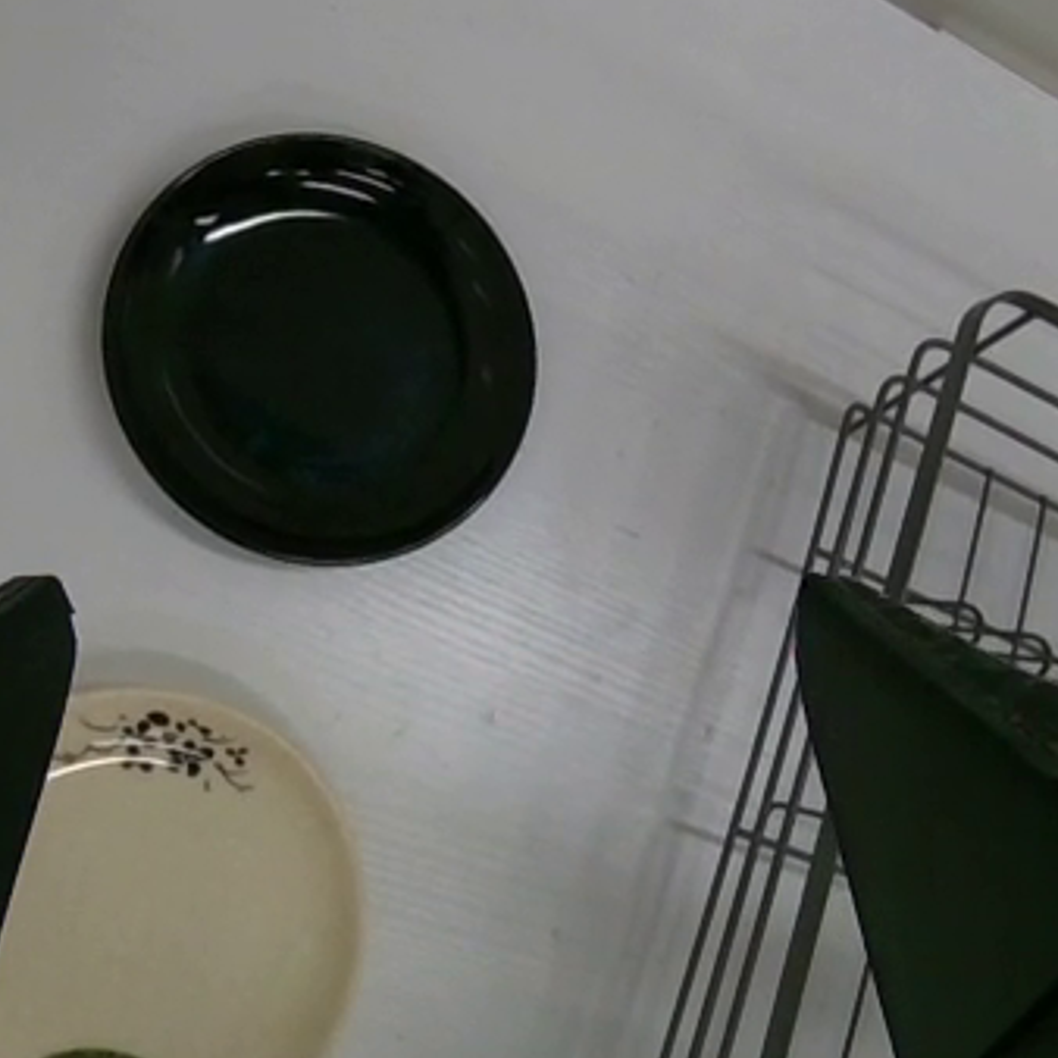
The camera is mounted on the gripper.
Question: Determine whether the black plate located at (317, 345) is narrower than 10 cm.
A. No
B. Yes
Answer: A

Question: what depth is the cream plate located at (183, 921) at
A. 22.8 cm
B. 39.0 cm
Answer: B

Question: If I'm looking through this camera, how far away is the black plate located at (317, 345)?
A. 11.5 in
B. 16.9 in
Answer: B

